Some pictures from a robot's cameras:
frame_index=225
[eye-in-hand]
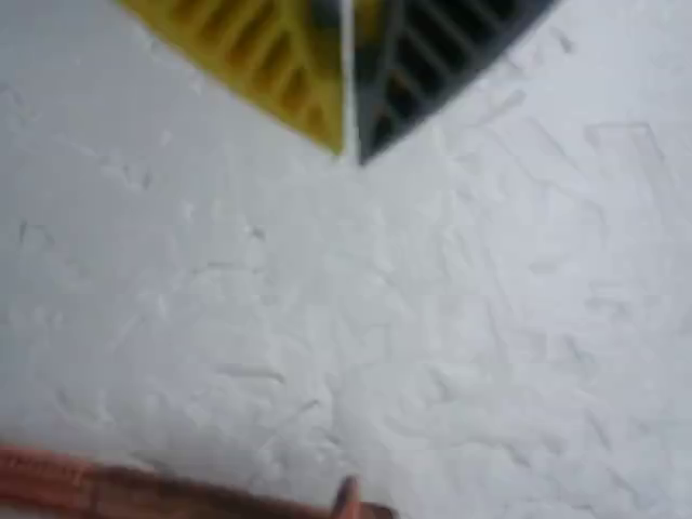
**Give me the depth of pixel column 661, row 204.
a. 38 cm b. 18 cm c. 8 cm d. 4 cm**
b

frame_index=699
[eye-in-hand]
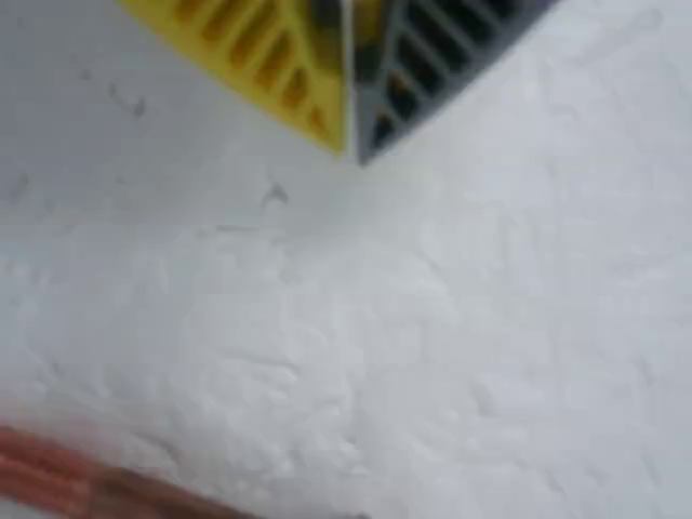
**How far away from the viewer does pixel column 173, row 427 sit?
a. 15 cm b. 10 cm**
a

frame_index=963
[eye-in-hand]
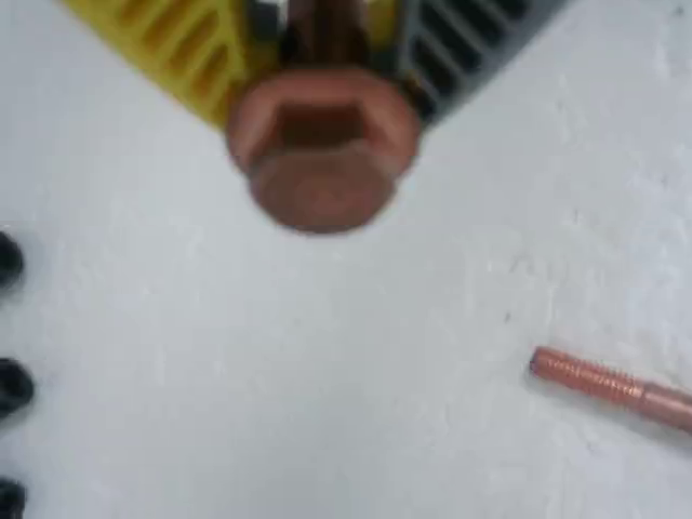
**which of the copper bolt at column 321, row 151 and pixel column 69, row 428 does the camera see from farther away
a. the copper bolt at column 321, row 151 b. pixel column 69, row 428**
b

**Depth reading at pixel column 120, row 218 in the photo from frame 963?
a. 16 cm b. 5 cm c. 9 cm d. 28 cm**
d

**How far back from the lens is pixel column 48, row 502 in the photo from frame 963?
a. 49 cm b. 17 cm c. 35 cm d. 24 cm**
d

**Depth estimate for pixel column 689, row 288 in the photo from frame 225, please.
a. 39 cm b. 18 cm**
b

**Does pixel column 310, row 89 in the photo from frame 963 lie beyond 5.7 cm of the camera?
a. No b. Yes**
b

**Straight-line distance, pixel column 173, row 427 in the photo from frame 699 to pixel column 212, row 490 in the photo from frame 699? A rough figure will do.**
2 cm

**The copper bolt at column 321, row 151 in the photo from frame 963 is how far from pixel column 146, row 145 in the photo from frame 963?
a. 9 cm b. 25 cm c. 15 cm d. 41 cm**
b

